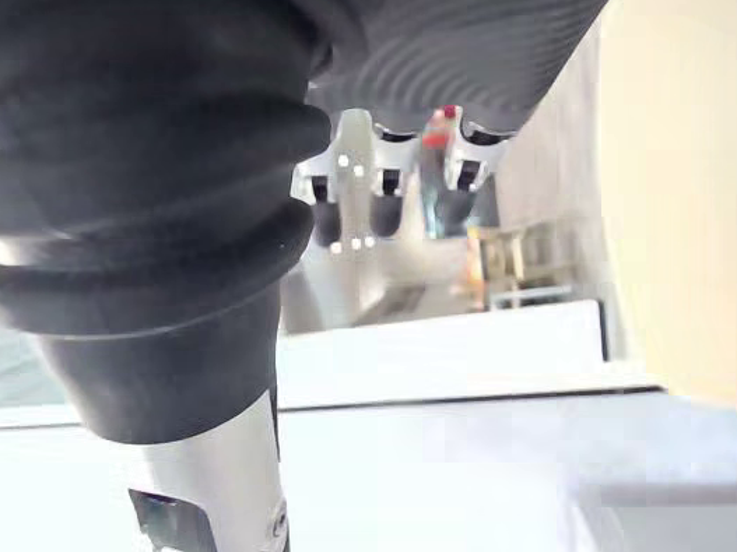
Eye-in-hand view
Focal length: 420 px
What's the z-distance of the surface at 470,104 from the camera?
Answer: Roughly 10 centimetres.
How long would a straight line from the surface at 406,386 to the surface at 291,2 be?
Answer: Roughly 59 centimetres.
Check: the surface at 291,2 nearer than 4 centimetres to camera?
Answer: No.
